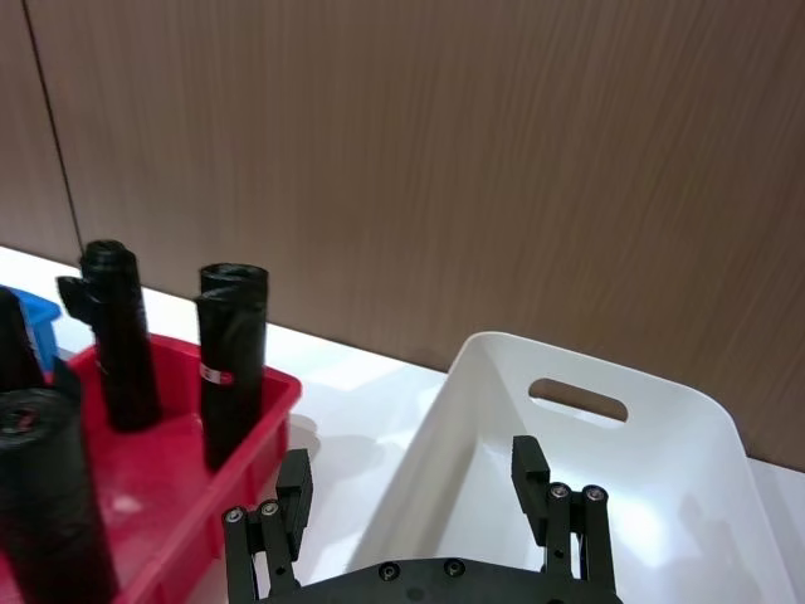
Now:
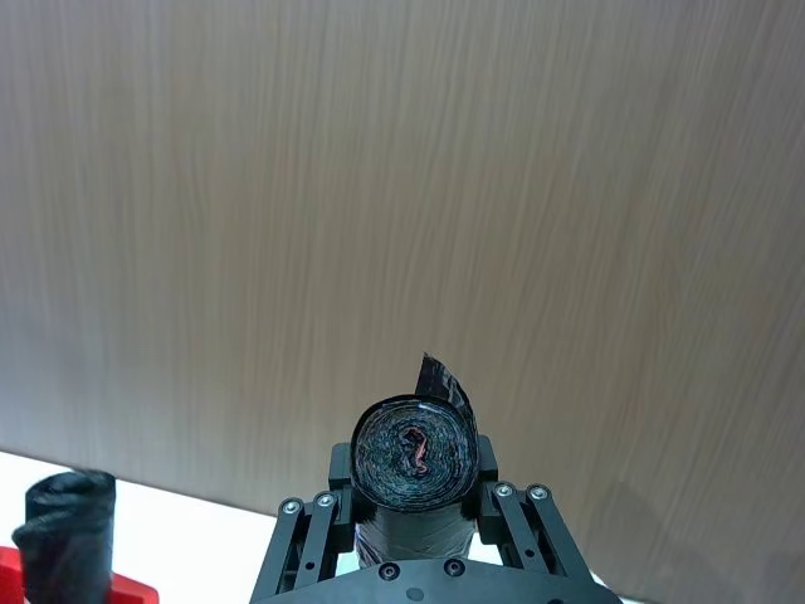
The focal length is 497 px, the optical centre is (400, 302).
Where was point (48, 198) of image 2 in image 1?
[188, 40]
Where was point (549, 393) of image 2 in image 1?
[677, 232]
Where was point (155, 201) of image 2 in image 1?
[286, 37]
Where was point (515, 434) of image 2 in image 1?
[635, 277]
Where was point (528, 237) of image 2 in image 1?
[675, 52]
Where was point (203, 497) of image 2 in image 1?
[322, 338]
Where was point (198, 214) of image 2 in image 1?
[326, 47]
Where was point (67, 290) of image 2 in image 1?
[205, 134]
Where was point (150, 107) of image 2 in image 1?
out of view
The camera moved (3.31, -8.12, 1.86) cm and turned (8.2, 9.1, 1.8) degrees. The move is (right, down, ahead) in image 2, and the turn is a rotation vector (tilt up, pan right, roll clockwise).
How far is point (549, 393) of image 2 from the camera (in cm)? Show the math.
In image 1: (677, 232)
Lens distortion: small
Without the rotation = (677, 232) rotated by (-8.2, -9.1, -1.8) degrees = (578, 299)
Parallax in y = 299 − 393 = -94 px
Pixels from centre = 299 − 302 = -3 px
Depth = (focal length × move down − pixels from centre × move ahead) ÷ parallax = (497 × (-8.12) − (-3) × 1.86) ÷ (-94) = (-4035.64 − (-5.58)) ÷ (-94) = -4030.06 ÷ (-94) = 42.9 cm
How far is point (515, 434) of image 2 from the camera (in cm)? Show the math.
In image 1: (635, 277)
Lens distortion: small
Without the rotation = (635, 277) rotated by (-8.2, -9.1, -1.8) degrees = (545, 342)
Parallax in y = 342 − 434 = -92 px
Pixels from centre = 342 − 302 = 40 px
Depth = (focal length × move down − pixels from centre × move ahead) ÷ parallax = (497 × (-8.12) − 40 × 1.86) ÷ (-92) = (-4035.64 − 74.4) ÷ (-92) = -4110.04 ÷ (-92) = 44.7 cm
